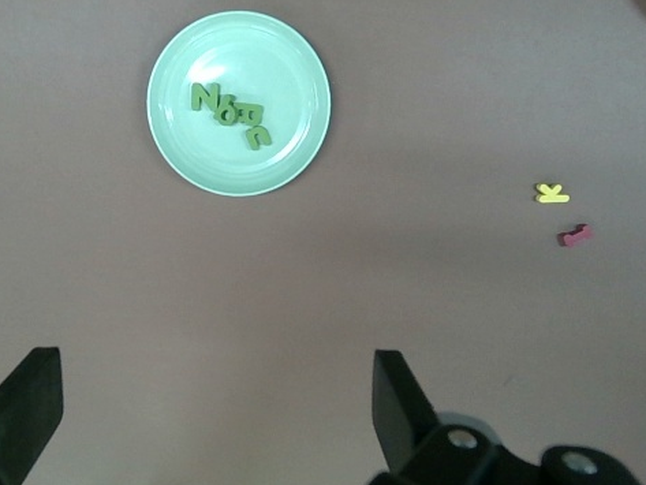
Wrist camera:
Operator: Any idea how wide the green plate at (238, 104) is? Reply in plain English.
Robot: Probably around 7.8 in.
